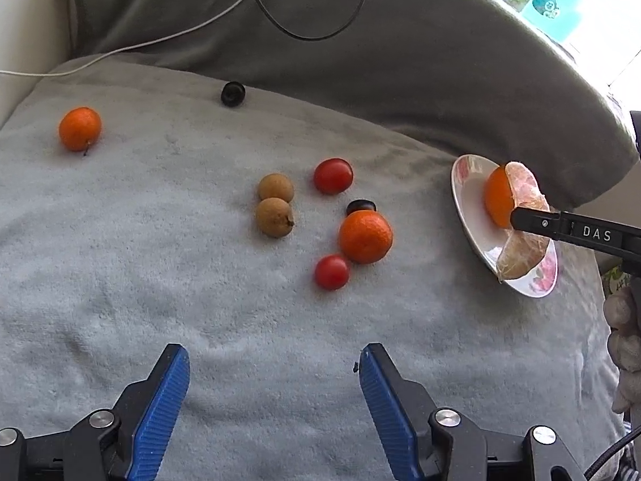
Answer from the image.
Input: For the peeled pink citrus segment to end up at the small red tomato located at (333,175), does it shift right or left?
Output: left
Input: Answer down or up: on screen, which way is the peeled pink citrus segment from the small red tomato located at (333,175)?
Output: down
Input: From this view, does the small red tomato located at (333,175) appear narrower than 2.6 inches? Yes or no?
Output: yes
